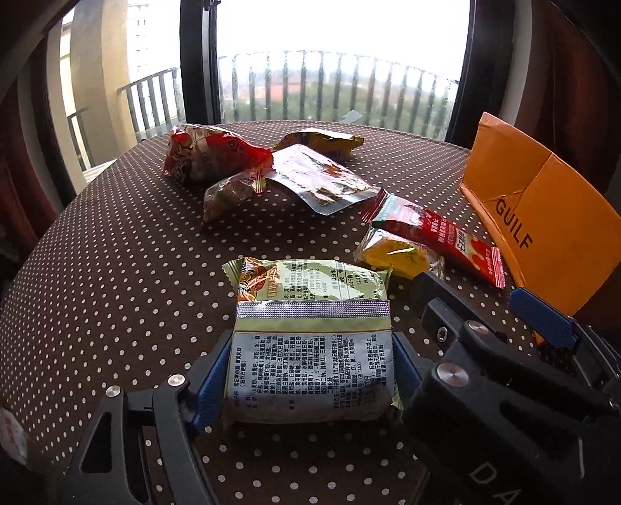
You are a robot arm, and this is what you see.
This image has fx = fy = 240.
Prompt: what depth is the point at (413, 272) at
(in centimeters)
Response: 15 centimeters

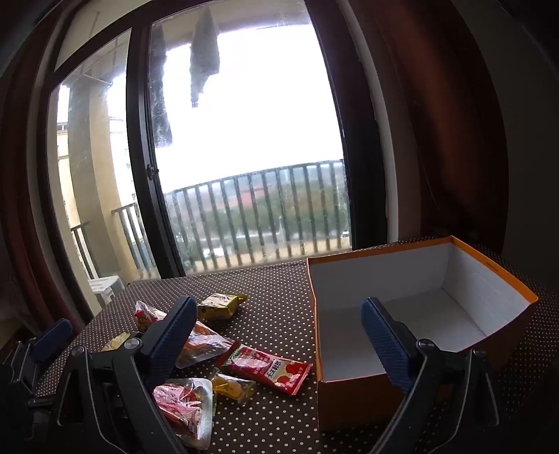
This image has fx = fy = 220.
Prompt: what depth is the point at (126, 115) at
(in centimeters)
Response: 55 centimeters

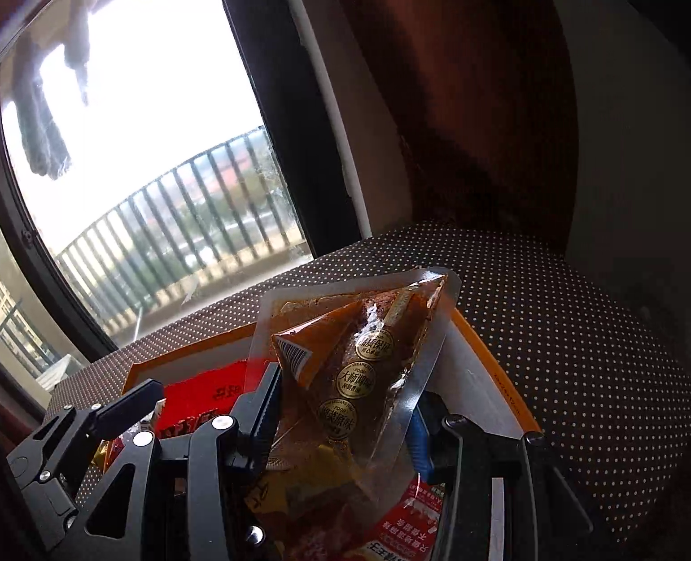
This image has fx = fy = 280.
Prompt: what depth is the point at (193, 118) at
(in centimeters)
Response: 45 centimeters

